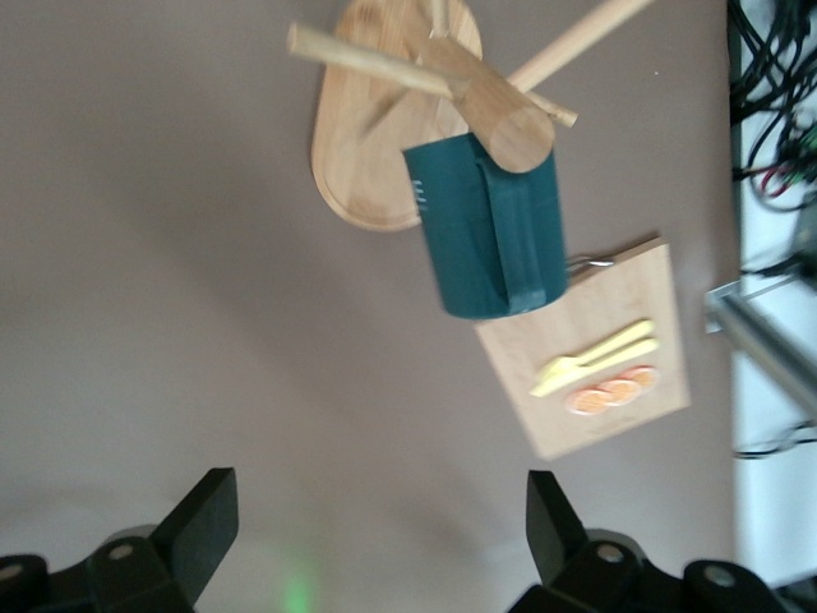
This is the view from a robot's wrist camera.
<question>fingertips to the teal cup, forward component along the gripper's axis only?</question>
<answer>About 47mm</answer>
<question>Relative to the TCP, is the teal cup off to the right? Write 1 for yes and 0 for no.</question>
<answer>1</answer>
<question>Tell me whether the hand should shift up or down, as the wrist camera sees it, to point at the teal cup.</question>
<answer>Up</answer>
